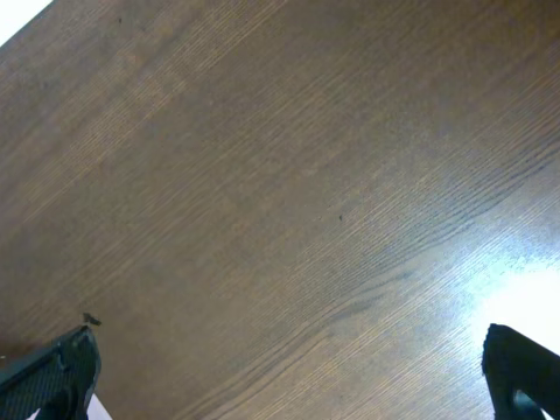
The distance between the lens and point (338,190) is 14 inches.
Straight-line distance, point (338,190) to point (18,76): 13 inches.
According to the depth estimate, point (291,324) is 14 inches from the camera.
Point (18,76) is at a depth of 15 inches.
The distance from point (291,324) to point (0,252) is 12 inches.
